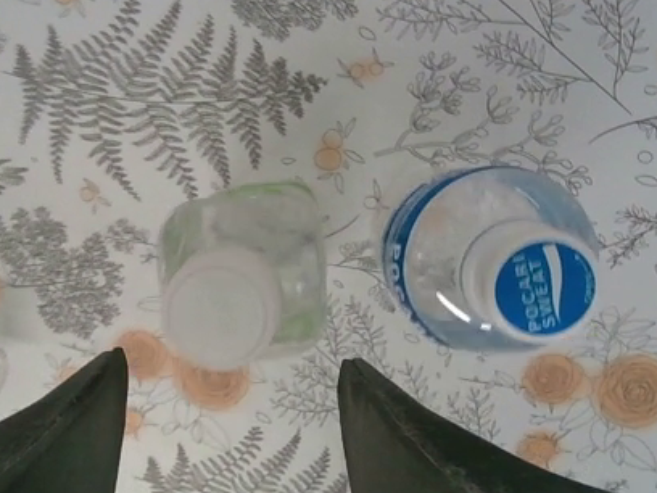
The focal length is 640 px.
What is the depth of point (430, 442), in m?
0.092
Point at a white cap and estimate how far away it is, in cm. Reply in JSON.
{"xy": [224, 310], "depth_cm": 17.0}
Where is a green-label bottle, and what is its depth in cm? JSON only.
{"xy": [245, 269], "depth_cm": 16.9}
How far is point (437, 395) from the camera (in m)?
0.331
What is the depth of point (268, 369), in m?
0.339
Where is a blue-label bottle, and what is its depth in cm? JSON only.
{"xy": [479, 260], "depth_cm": 17.2}
